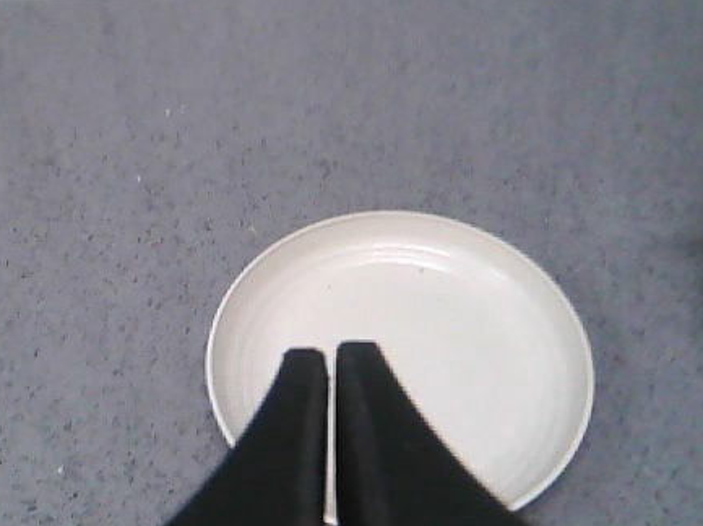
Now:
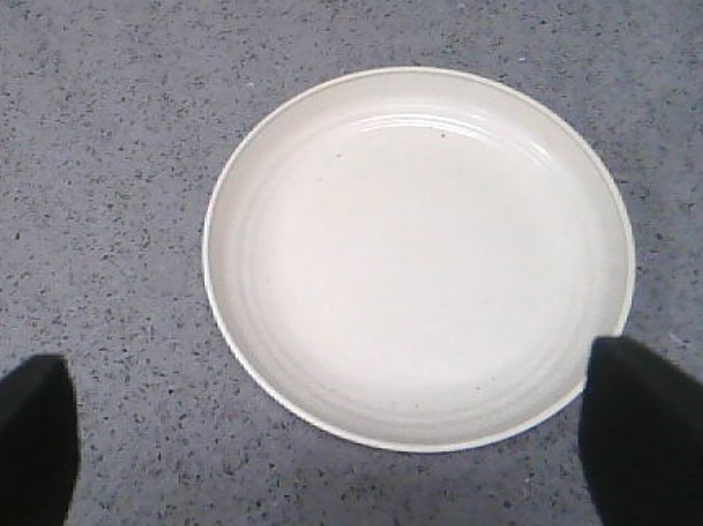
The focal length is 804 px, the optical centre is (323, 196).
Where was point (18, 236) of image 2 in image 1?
[37, 354]
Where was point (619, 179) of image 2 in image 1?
[578, 309]
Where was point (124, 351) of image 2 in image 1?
[129, 454]
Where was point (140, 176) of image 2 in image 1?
[150, 303]
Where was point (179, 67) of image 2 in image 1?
[190, 214]
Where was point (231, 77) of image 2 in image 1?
[235, 222]
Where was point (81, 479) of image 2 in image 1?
out of view
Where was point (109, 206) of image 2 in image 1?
[121, 329]
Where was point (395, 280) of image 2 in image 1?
hidden
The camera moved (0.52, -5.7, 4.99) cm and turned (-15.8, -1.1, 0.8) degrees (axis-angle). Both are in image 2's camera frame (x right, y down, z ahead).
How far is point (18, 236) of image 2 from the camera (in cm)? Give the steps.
Same point in image 1: (37, 354)
Lens distortion: small
Corrected for the turn = (37, 354) rotated by (15.8, 1.1, -0.8) degrees = (59, 134)
Parallax in y = 134 - 236 = -102 px
Pixels from centre = 134 - 196 = -62 px
Depth = (focal length · move down - pixels from centre · move ahead) / parallax = (804 · (-5.7) - (-62) · 4.99) / (-102) = (-4582.8 - (-309.38)) / (-102) = -4273.42 / (-102) = 41.9 cm
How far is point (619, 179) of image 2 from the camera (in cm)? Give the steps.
Same point in image 1: (578, 309)
Lens distortion: small
Corrected for the turn = (578, 309) rotated by (15.8, 1.1, -0.8) degrees = (595, 82)
Parallax in y = 82 - 179 = -97 px
Pixels from centre = 82 - 196 = -114 px
Depth = (focal length · move down - pixels from centre · move ahead) / parallax = (804 · (-5.7) - (-114) · 4.99) / (-97) = (-4582.8 - (-568.86)) / (-97) = -4013.94 / (-97) = 41.4 cm
